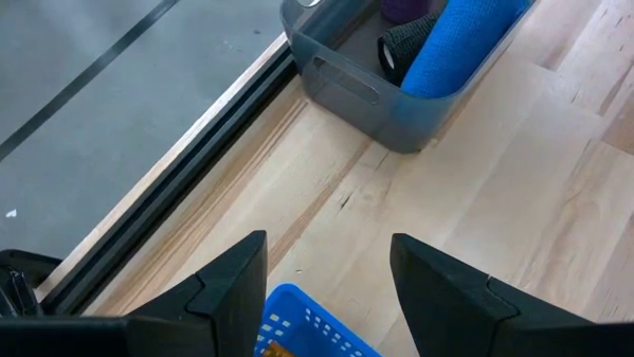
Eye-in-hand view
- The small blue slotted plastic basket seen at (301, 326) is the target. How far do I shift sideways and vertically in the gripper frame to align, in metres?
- 0.008 m to the left; 0.101 m down
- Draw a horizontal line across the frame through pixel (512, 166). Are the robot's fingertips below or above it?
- below
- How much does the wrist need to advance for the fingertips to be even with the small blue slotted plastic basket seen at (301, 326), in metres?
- about 0.083 m
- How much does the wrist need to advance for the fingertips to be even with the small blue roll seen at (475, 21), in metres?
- about 0.160 m
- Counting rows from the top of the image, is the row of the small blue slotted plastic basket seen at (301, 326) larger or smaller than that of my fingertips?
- larger
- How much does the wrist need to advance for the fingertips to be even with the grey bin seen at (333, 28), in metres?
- about 0.253 m
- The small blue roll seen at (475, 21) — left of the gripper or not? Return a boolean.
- false
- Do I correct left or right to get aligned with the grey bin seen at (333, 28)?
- right
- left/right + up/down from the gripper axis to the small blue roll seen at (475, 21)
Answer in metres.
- 0.110 m to the right; 0.087 m up
